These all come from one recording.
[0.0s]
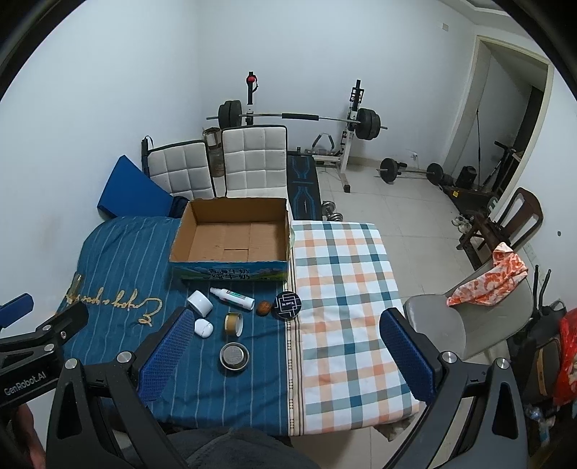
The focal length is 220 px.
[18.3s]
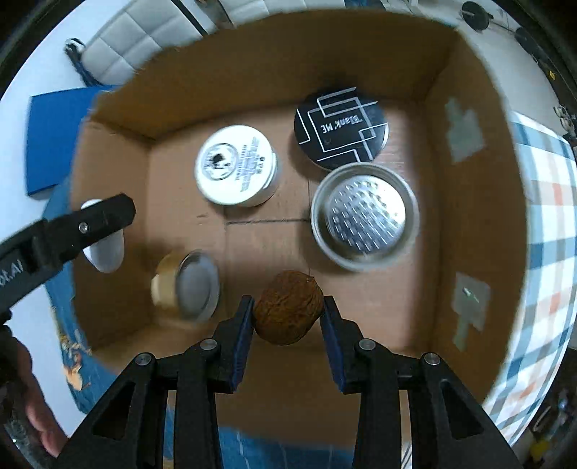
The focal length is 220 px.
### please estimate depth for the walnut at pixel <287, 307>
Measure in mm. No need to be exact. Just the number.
106

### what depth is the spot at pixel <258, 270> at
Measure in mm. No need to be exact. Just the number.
222

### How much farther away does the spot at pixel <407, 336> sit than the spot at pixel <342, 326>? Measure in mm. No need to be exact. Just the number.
97

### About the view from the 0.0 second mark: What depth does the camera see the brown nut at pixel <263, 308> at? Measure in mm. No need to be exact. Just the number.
549

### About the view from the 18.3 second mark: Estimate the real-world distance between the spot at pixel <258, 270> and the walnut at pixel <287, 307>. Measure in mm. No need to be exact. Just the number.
120

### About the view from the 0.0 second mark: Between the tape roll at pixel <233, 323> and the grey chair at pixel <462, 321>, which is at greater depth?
grey chair

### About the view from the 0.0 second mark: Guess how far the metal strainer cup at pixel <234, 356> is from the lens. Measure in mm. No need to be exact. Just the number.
439

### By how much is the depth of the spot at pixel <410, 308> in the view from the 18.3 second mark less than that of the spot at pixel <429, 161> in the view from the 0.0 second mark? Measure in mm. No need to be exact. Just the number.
2108

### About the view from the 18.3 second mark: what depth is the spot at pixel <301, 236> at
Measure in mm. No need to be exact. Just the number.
211

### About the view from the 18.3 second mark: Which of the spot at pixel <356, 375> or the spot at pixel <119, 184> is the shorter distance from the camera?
spot at pixel <356, 375>

